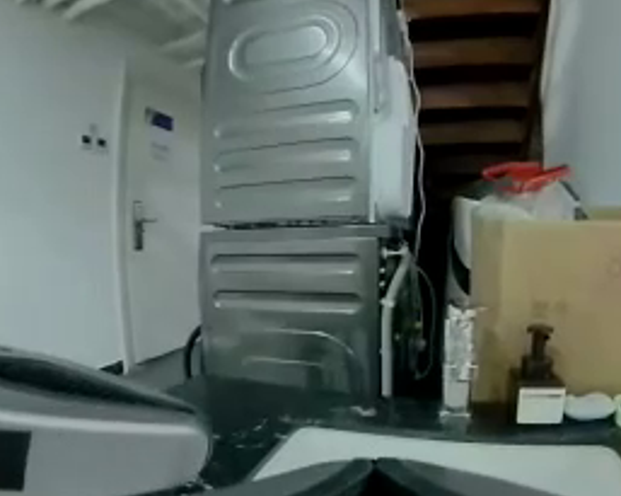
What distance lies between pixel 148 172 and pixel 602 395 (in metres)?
2.78

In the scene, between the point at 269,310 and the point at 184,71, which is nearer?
the point at 269,310

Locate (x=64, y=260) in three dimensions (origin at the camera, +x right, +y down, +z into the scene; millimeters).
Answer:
(-1449, 52, 1995)

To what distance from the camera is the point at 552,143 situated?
189.4 cm

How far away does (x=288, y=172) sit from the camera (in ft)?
2.92

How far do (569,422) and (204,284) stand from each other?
89.0cm

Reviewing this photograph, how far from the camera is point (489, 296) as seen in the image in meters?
0.54

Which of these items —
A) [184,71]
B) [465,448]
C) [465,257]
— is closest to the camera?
[465,448]

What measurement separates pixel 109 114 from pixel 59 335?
1389mm

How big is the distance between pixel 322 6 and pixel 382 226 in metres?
0.59

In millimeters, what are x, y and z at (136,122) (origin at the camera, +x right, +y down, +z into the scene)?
(-1227, -878, 2451)

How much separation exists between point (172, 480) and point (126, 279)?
8.451 ft

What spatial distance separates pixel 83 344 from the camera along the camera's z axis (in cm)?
207.3

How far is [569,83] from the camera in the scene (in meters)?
1.53

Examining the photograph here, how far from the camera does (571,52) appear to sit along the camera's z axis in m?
1.44

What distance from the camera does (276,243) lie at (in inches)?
35.70

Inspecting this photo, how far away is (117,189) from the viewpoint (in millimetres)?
2328

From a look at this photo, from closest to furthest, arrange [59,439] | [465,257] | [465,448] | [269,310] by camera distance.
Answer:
[59,439]
[465,448]
[269,310]
[465,257]

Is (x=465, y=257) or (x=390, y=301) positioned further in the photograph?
(x=465, y=257)

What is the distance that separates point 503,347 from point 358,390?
44.1 centimetres

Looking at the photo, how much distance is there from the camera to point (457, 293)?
1357 millimetres

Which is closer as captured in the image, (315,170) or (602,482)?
(602,482)

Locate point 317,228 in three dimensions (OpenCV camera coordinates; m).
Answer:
(0.016, -0.046, 0.867)
